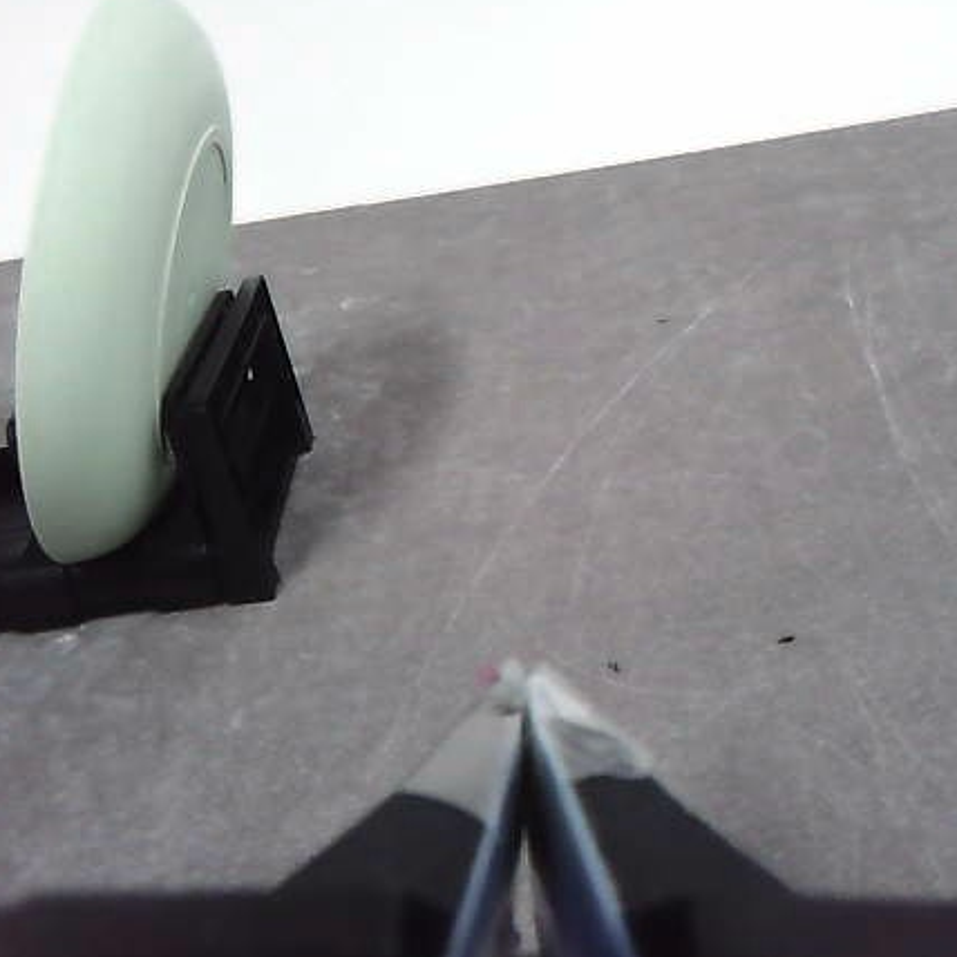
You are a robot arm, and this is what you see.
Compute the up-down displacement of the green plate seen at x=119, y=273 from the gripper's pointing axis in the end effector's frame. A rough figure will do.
Up: 3 cm
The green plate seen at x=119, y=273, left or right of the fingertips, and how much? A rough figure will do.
Left: 11 cm
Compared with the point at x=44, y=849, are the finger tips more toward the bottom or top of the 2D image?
Top
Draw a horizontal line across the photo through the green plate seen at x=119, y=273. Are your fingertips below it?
Yes
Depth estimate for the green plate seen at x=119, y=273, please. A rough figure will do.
28 cm
